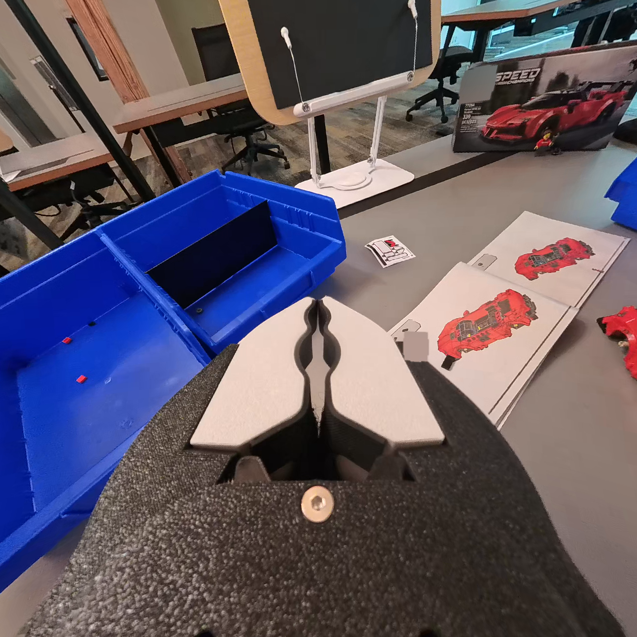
- estimated 3D distance, the partly built red car at (620, 330) to the grey table at (568, 448): 127 mm
- the instruction booklet at (510, 310) distance from viewpoint: 285 mm
- true distance pixel (283, 148) to the small sticker sheet at (390, 250): 3165 mm
- nearer item, pixel (587, 3) vs pixel (3, 1): pixel (587, 3)
- d(pixel (411, 92), the instruction booklet at (510, 310)): 4591 mm
- camera depth of the grey table at (568, 448): 212 mm
- camera depth of the partly built red car at (620, 330): 247 mm
